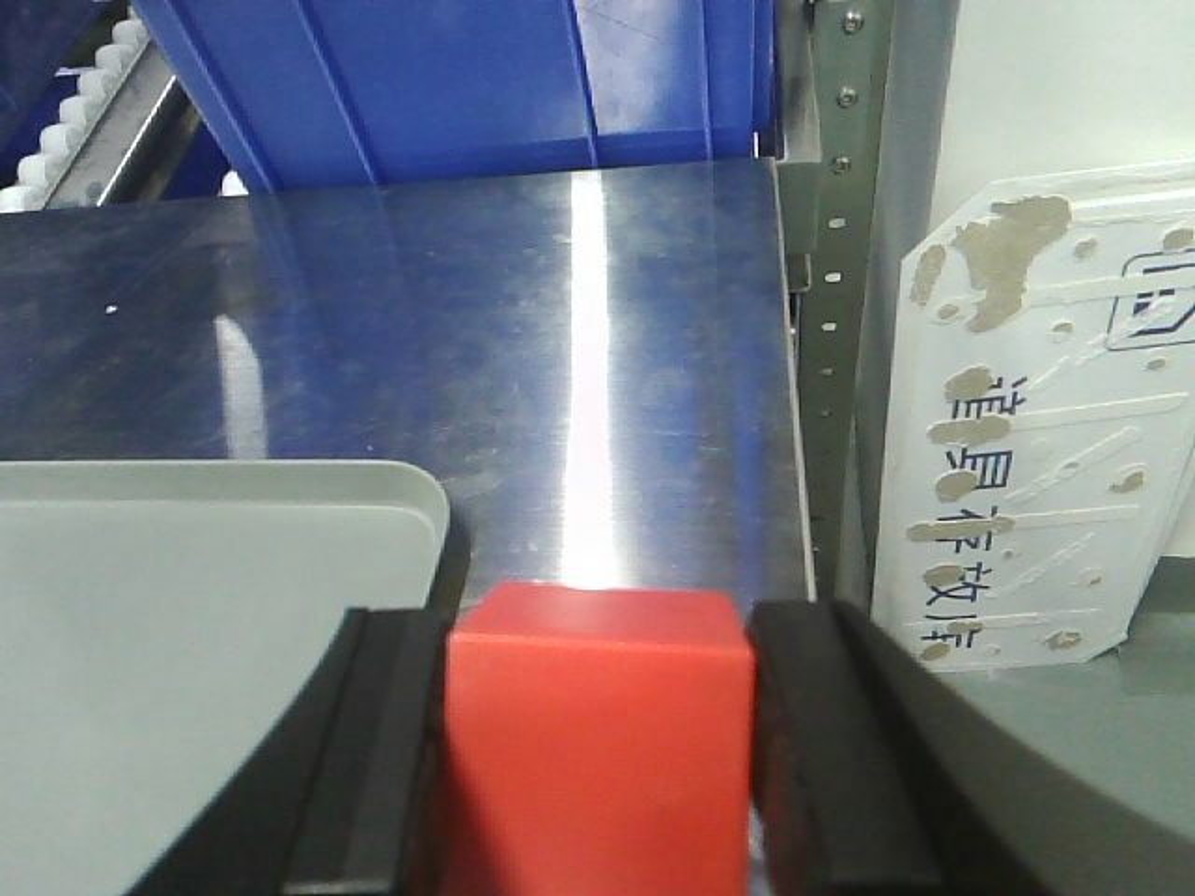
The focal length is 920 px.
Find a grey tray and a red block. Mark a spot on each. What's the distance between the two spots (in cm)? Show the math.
Grey tray: at (176, 596), depth: about 34.3 cm
Red block: at (600, 704), depth: about 9.6 cm
Offset in the image plane: about 16.0 cm
Depth offset = 34.3 - 9.6 = 24.7 cm
Straight-line distance = sqrt(offset in the image plane^2 + depth offset^2) = sqrt(16.0^2 + 24.7^2) = 29.4 cm
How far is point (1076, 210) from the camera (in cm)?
72.6
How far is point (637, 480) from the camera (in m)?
0.351
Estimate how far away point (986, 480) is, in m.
0.916
